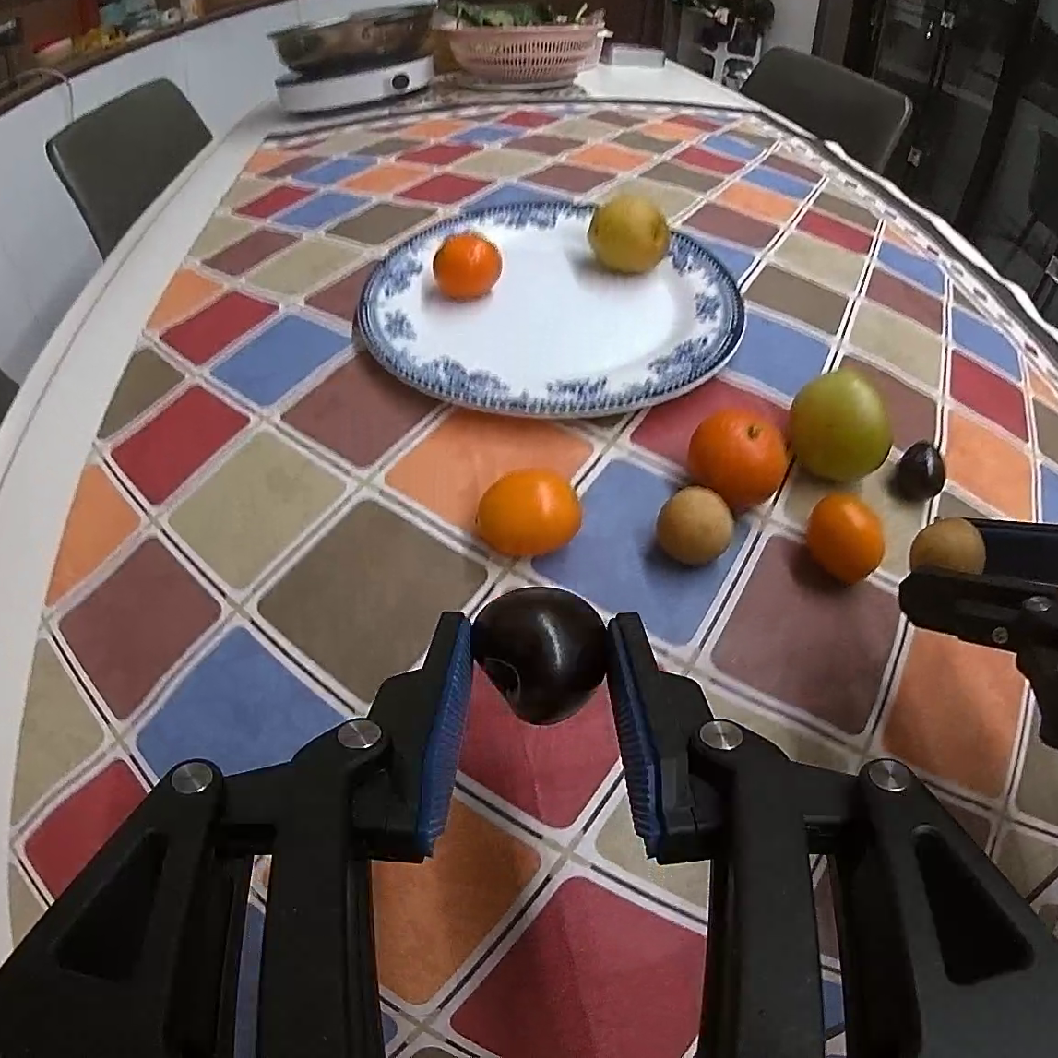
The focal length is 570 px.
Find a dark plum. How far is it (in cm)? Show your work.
Pixel: (543, 652)
Edge pixels: (504, 594), (586, 703)
Size in the image = √((586 − 504)² + (703 − 594)²) = 136 px
Actual size ≈ 2.9 cm
Depth = focal length × actual size / size in the image = 570 × 2.9 / 136 = 12.2 cm
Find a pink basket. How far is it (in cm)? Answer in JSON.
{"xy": [522, 48], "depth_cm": 61.0}
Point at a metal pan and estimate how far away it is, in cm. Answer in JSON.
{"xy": [350, 57], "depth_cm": 60.0}
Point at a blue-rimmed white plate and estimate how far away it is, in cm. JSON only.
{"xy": [546, 394], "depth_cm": 25.3}
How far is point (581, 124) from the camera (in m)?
0.567
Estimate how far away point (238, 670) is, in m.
0.182
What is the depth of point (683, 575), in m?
0.210
